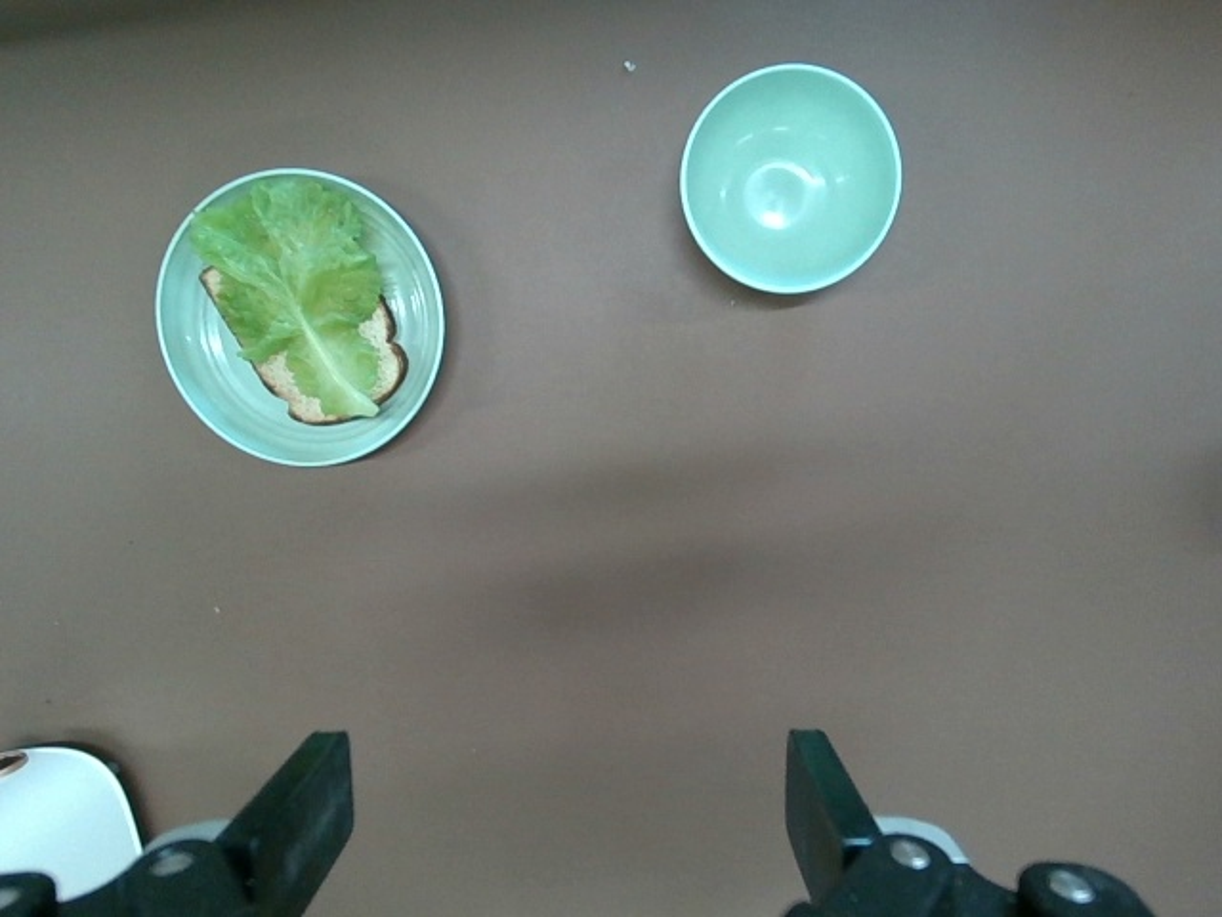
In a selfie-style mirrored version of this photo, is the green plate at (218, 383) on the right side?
Yes.

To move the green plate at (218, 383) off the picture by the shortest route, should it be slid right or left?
Left.

